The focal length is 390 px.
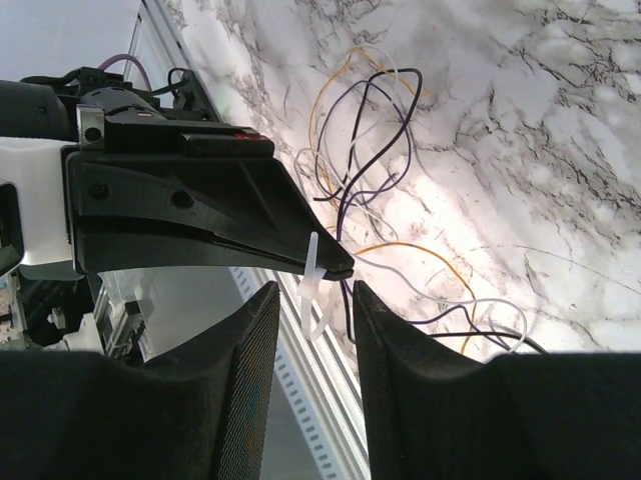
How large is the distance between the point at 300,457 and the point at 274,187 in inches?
14.93

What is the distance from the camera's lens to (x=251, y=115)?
458mm

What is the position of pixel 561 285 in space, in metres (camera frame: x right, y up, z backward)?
(0.149, -0.027, -0.244)

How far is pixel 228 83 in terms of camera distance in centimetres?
48.6

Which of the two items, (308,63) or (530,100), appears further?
(308,63)

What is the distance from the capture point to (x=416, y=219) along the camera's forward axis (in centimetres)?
31.4

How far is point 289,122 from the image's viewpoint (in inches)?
16.15

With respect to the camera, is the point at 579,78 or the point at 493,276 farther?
the point at 493,276

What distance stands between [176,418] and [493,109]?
0.899 feet

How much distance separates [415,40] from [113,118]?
22.6 centimetres

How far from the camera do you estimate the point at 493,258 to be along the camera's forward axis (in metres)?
0.273

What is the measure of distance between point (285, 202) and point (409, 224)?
14.9 centimetres

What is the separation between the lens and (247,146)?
0.674 feet

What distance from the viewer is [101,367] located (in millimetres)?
34

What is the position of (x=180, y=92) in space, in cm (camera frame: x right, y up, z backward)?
(-19.8, 20.9, -54.7)

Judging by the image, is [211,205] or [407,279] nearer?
[211,205]

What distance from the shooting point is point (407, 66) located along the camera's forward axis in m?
0.305
